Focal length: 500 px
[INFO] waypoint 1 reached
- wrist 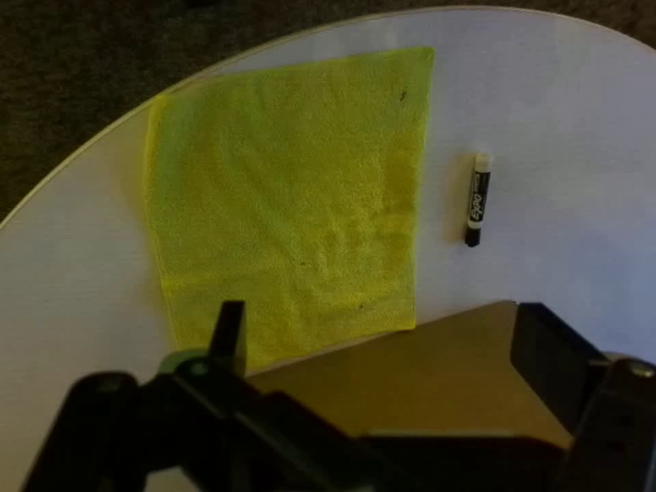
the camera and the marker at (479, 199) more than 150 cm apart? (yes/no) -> No.
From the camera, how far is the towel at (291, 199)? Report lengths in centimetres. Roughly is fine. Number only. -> 55
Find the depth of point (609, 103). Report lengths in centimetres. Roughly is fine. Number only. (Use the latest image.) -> 61
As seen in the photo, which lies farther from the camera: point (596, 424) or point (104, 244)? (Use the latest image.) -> point (104, 244)
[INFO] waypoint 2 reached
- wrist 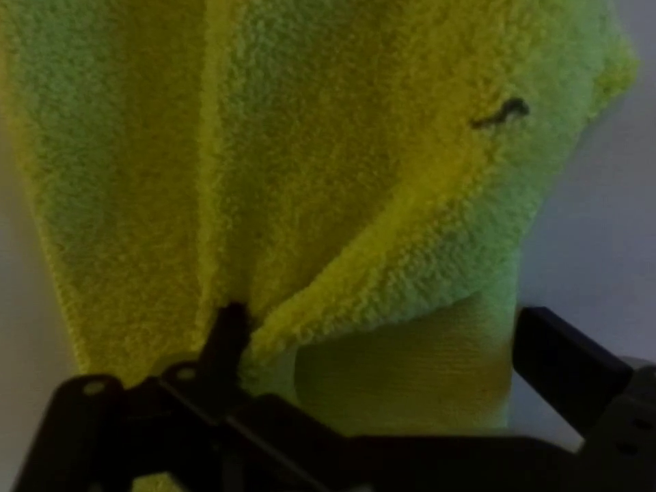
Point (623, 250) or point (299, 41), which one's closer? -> point (299, 41)
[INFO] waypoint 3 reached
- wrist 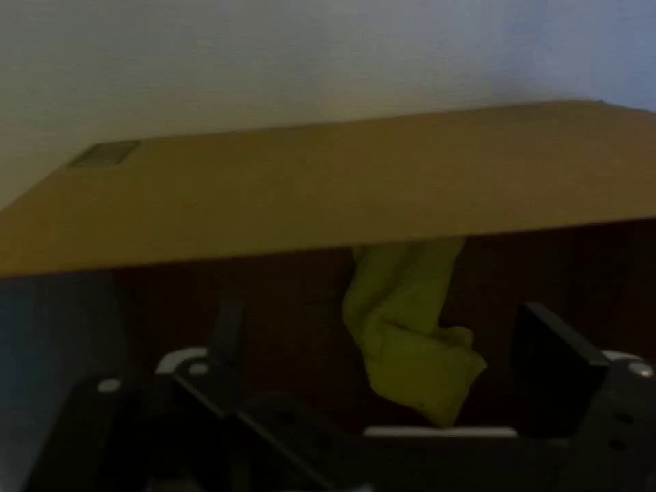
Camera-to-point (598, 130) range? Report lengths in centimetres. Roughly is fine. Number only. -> 36
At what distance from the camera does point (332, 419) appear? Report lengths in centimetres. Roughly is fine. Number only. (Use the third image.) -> 59
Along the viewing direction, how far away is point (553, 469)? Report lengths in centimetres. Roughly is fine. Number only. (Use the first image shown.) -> 9
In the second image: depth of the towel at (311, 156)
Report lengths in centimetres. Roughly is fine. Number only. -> 13
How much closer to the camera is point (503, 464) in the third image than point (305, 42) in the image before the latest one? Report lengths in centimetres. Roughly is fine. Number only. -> 3
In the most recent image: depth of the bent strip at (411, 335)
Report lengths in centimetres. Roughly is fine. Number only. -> 50
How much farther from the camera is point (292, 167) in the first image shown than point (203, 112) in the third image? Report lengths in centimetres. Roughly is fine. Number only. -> 9
